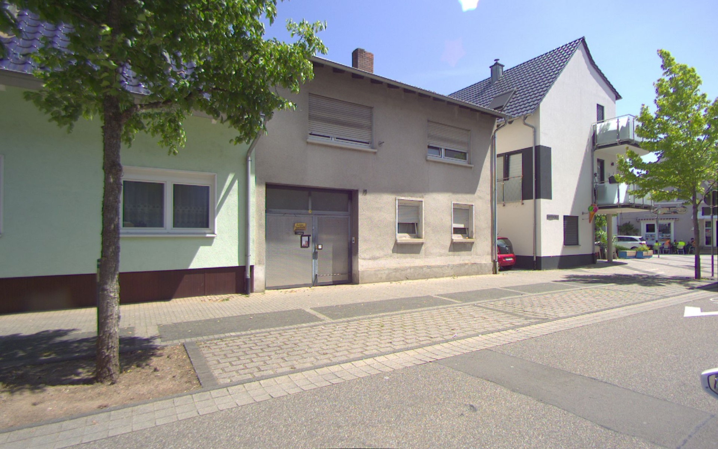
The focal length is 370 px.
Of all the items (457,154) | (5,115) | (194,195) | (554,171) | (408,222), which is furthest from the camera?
(554,171)

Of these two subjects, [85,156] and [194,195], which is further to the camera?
[194,195]

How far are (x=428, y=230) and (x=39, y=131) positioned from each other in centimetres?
1042

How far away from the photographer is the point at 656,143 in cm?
1305

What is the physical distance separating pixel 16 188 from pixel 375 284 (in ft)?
26.8

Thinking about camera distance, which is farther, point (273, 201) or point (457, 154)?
point (457, 154)

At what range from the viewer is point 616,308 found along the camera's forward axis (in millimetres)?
7716

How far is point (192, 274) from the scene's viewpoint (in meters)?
8.52

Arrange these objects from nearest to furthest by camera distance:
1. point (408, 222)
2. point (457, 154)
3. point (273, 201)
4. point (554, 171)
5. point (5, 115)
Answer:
point (5, 115) → point (273, 201) → point (408, 222) → point (457, 154) → point (554, 171)

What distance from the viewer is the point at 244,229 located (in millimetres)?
9073

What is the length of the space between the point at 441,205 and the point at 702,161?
889 centimetres

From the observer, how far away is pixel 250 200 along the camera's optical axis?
9.25m

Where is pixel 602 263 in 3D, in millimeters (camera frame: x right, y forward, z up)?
(11481, 17552, -1680)

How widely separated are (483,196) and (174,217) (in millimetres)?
10910

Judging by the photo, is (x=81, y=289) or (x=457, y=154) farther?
(x=457, y=154)

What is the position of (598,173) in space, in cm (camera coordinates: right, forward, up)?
(1276, 1982, 280)

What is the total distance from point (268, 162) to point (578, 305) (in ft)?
26.1

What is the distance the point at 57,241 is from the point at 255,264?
3972mm

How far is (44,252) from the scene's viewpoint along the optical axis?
7087mm

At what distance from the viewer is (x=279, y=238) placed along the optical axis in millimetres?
10106

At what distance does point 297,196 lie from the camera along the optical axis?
10.4 m

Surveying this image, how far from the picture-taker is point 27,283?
22.9ft

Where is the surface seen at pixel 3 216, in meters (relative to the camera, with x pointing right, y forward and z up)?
(-6.58, 6.76, 0.18)
